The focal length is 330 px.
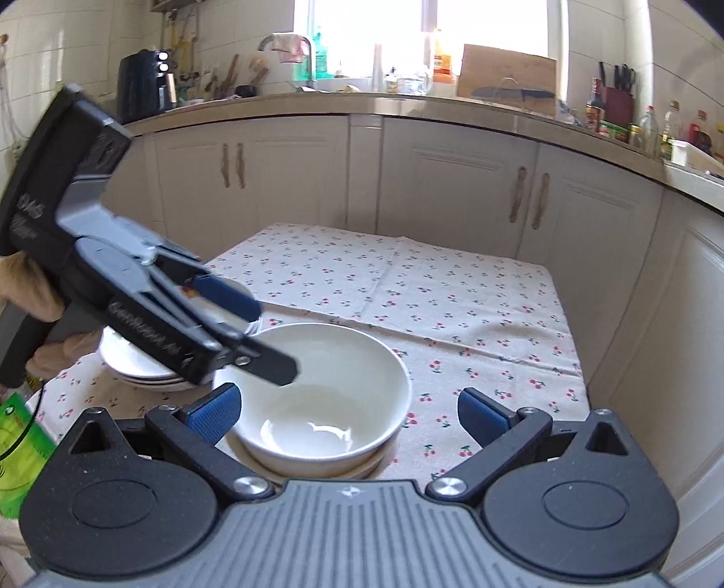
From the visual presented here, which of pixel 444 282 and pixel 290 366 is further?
pixel 444 282

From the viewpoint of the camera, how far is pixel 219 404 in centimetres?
11.0

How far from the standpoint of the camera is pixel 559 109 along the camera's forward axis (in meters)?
0.832

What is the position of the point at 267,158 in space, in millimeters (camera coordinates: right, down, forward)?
(-238, -430, 873)

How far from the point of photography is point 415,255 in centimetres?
55.9

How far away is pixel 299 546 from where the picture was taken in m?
0.039

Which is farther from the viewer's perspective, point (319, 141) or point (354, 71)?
point (354, 71)

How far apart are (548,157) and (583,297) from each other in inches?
15.16

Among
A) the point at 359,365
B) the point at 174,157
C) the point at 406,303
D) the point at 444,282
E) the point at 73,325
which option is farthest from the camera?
the point at 174,157

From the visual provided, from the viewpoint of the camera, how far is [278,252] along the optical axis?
563 millimetres

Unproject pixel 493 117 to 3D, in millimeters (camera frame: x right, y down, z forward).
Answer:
(307, -415, 594)

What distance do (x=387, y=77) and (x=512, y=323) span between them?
3.512 feet

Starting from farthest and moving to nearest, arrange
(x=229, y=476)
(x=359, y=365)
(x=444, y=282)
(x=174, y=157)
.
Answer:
(x=174, y=157) > (x=444, y=282) > (x=359, y=365) > (x=229, y=476)

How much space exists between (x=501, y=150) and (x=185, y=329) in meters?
0.780

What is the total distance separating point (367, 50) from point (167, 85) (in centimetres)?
80.3

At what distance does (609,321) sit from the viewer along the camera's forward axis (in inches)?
29.63

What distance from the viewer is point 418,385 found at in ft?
1.001

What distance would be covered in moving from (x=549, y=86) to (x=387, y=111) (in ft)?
2.239

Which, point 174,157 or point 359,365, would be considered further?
point 174,157

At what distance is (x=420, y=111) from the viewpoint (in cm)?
64.6

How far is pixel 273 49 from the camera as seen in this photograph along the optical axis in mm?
918

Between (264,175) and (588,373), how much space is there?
1.162 meters

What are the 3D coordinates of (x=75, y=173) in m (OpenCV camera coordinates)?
(-0.129, -0.064, 0.109)
